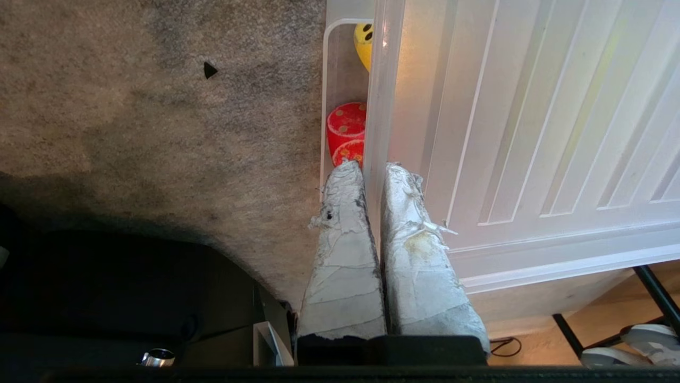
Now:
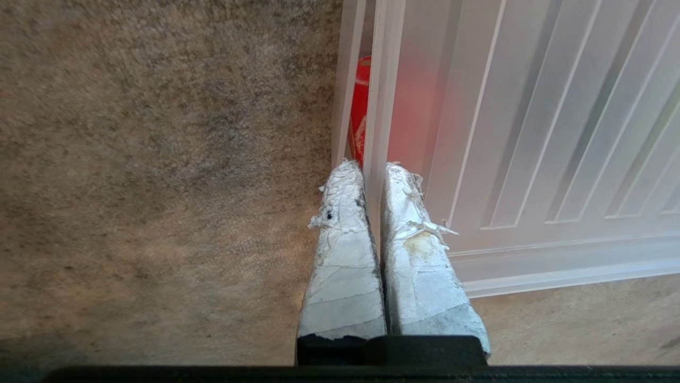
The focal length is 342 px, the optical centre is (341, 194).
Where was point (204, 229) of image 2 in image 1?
[251, 192]
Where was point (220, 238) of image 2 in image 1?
[261, 196]
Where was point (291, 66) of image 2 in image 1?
[297, 110]
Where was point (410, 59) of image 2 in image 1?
[363, 111]
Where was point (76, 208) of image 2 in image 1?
[179, 184]
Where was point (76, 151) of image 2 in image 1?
[180, 156]
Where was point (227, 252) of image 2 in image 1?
[265, 204]
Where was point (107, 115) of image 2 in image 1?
[196, 139]
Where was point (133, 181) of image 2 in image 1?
[210, 169]
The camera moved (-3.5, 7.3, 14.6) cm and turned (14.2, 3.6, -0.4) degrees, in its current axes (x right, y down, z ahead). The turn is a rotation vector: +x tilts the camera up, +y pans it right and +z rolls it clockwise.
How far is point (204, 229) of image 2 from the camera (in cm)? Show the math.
In image 1: (251, 192)
Lens distortion: small
Corrected for the turn = (251, 192) rotated by (-14.2, -3.6, 0.4) degrees = (224, 278)
Parallax in y = 278 − 229 = 49 px
Pixels from centre = 278 − 194 = 84 px
Depth = (focal length × move down − pixels from centre × move ahead) ÷ parallax = (342 × 7.3 − 84 × 14.6) ÷ 49 = (2496.6 − 1226.4) ÷ 49 = 1270.2 ÷ 49 = 25.9 cm
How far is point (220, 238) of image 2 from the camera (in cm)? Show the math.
In image 1: (261, 196)
Lens distortion: small
Corrected for the turn = (261, 196) rotated by (-14.2, -3.6, 0.4) degrees = (234, 283)
Parallax in y = 283 − 238 = 45 px
Pixels from centre = 283 − 194 = 89 px
Depth = (focal length × move down − pixels from centre × move ahead) ÷ parallax = (342 × 7.3 − 89 × 14.6) ÷ 45 = (2496.6 − 1299.4) ÷ 45 = 1197.2 ÷ 45 = 26.6 cm
